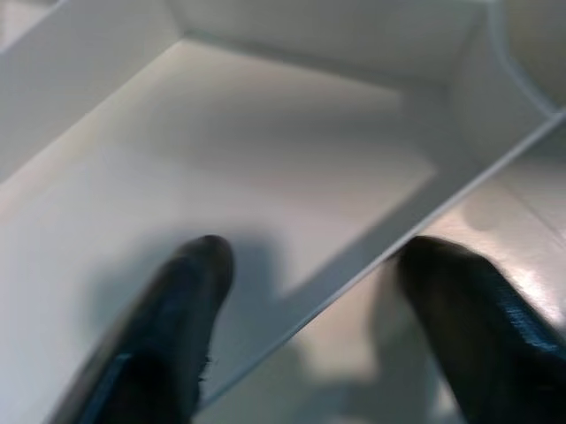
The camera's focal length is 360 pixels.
Comparing how far point (219, 71) and point (180, 260) are from the camera, the farther is point (219, 71).
Comparing how far point (94, 264) and point (190, 259) are from the camera, the farther is point (94, 264).
The distance between the lens and point (223, 302) is 89 mm.
The z-distance from the camera to point (332, 345) is 101 mm.
The camera is separated from point (395, 265) by 99 mm.
